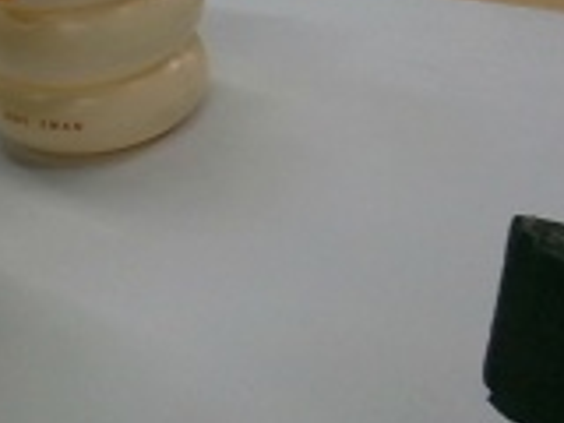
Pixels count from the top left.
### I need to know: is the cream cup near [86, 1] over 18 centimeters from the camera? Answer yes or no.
Yes

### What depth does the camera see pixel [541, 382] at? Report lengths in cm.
9.8 centimeters

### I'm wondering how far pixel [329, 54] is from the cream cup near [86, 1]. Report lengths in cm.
14.6 centimeters

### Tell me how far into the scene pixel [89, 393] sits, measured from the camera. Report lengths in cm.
21.4 centimeters

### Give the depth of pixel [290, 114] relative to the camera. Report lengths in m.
0.339 meters

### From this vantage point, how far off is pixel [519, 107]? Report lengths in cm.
34.1 centimeters

